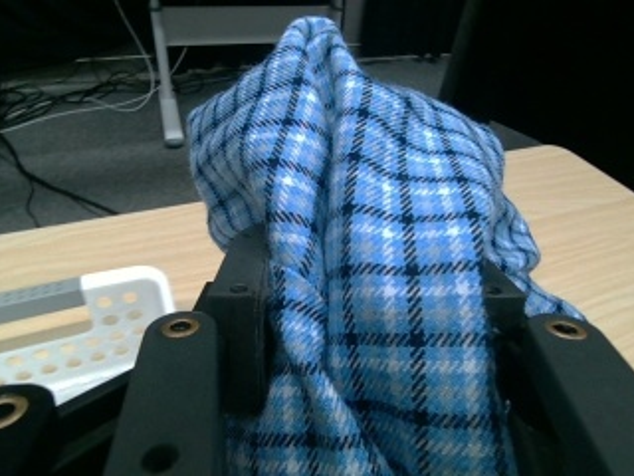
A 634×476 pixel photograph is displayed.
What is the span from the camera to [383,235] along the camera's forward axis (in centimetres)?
6.7

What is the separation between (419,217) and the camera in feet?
0.22

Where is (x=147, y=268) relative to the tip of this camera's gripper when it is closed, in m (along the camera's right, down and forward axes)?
(-0.108, 0.012, 0.138)

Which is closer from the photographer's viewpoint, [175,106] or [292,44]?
[292,44]

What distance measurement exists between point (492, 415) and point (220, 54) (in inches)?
90.00

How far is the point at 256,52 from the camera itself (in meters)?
2.15

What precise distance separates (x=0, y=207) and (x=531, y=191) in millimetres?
1473

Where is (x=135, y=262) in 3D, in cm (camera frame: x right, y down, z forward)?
(-14.8, 2.0, 34.7)

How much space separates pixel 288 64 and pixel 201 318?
5.1cm

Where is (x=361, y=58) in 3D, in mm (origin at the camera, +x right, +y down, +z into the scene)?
(249, -1007, 2407)

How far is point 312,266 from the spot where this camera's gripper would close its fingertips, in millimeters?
42

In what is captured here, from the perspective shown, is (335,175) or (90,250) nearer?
(335,175)

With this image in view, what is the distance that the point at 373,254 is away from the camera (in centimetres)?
6.6

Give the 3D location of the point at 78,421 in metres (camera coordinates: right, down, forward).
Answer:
(-0.036, 0.027, 0.063)

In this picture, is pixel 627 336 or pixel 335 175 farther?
pixel 627 336

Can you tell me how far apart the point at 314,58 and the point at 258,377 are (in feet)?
0.20

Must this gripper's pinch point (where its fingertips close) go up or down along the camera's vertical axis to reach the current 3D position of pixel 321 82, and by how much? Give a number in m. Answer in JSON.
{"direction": "up", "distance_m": 0.036}

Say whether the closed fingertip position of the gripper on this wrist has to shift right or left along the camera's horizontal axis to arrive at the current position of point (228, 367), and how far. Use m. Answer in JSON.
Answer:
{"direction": "left", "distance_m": 0.023}

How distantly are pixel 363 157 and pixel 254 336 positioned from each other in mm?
34

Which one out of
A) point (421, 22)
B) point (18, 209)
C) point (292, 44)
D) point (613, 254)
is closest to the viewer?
point (292, 44)

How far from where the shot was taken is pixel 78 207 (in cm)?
134.2

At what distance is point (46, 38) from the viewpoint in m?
1.74

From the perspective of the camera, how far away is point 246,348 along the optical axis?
71 mm

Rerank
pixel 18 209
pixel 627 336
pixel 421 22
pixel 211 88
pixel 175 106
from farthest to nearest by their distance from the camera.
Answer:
pixel 421 22, pixel 211 88, pixel 175 106, pixel 18 209, pixel 627 336

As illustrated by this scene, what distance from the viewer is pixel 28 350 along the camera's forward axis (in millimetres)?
245

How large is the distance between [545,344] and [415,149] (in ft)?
0.12

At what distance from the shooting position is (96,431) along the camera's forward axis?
2.52 inches
